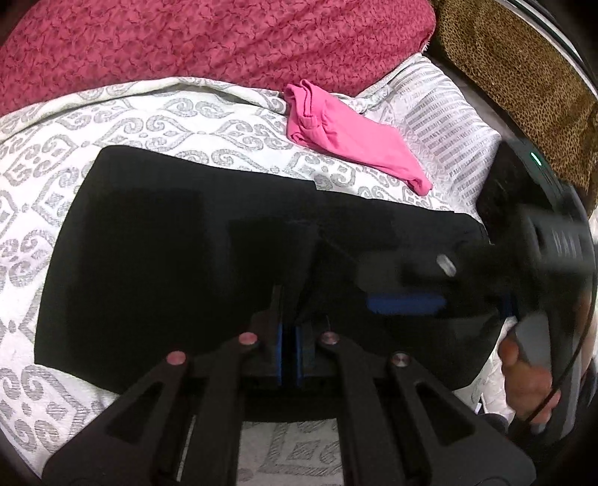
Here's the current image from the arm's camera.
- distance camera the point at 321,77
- 35.6 centimetres
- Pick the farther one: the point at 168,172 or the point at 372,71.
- The point at 372,71
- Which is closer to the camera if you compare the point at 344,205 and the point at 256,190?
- The point at 256,190
